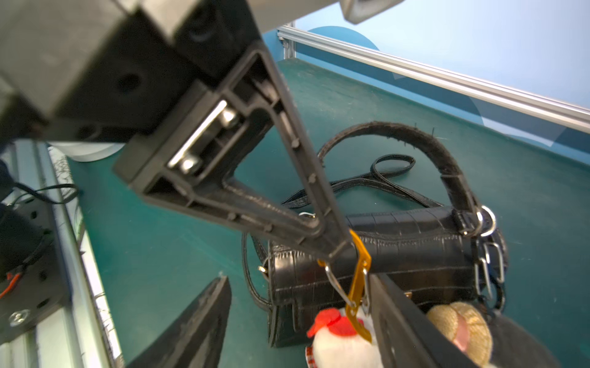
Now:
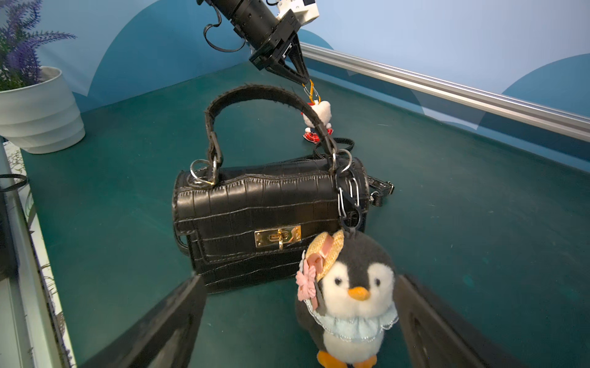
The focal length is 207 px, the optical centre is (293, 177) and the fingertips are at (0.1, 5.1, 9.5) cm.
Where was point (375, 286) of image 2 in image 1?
out of view
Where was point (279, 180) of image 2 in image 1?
[396, 241]
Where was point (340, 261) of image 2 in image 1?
[494, 364]
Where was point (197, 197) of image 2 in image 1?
[299, 261]
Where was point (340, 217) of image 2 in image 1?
[475, 292]
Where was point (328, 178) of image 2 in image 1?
[456, 240]
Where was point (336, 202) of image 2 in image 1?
[468, 271]
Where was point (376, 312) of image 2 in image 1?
out of view
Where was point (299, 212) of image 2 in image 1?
[415, 279]
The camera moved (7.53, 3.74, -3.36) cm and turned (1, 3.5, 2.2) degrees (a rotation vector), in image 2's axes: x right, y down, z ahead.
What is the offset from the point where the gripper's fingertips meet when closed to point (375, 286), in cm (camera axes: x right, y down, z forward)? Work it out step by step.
Match in image 1: out of view, so can't triangulate
Depth by eye ≈ 14.8 cm
Right of the camera ≈ 5.9 cm
Down from the camera ≈ 7.4 cm
Offset = (right, down, depth) − fingertips = (5.9, 7.4, 14.8) − (0.1, 5.1, 9.5) = (5.8, 2.3, 5.3) cm
Between the fingers? no
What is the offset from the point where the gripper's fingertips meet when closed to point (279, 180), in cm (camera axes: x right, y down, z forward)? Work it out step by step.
Match in image 1: (396, 241)
Lens distortion: small
Without the rotation = (396, 241) rotated by (-1, -3.5, -2.2) degrees = (384, 239)
Disparity in x = 384 − 279 = 105 px
Pixels from centre = 384 − 293 = 91 px
Depth = (focal length × move right − pixels from centre × move ahead) / disparity = (207 × 7.53 − 91 × (-3.36)) / 105 = (1558.71 − (-305.76)) / 105 = 1864.47 / 105 = 17.8 cm
Right of the camera = (x − centre x) × depth / focal length = (279 − 293) × 17.8 / 207 = -1.2 cm
Down from the camera = (y − centre y) × depth / focal length = (180 − 177) × 17.8 / 207 = 0.3 cm
Offset = (right, down, depth) − fingertips = (-1.2, 0.3, 17.8) − (0.1, 5.1, 9.5) = (-1.3, -4.8, 8.3) cm
Between the fingers? no
